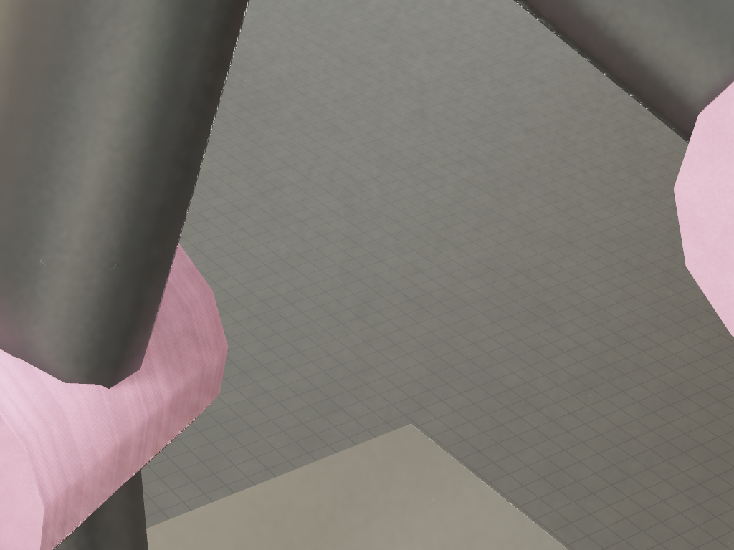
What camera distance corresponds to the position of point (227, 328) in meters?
2.66

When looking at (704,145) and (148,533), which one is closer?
(704,145)

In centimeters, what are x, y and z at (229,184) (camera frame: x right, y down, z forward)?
(-24.3, -16.0, 308.7)

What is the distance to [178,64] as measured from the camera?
447 mm

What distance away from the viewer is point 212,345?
567 mm

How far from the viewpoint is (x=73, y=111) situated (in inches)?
17.65

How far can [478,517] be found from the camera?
809 millimetres

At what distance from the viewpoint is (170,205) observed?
48.6 cm

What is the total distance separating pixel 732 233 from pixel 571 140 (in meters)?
2.85

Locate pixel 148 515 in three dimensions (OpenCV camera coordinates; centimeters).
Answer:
(-28.2, 31.1, 225.4)

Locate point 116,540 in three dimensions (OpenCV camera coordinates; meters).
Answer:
(-0.081, 0.085, 0.561)

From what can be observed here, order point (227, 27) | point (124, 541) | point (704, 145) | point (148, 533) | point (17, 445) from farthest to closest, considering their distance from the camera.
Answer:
point (148, 533) > point (124, 541) > point (17, 445) > point (227, 27) > point (704, 145)

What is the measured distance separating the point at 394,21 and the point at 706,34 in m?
3.41

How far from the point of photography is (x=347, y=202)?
302.2cm

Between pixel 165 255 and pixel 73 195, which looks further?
pixel 165 255

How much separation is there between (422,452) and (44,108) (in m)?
0.44

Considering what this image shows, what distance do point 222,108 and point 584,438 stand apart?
1.26 meters

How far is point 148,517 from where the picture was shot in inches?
88.62

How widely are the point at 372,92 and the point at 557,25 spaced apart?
304.0 centimetres

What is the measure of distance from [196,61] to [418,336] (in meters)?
2.19

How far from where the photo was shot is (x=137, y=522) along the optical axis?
57.3 centimetres

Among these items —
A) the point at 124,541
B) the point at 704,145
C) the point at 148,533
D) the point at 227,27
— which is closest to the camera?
the point at 704,145

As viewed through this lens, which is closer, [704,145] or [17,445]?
[704,145]
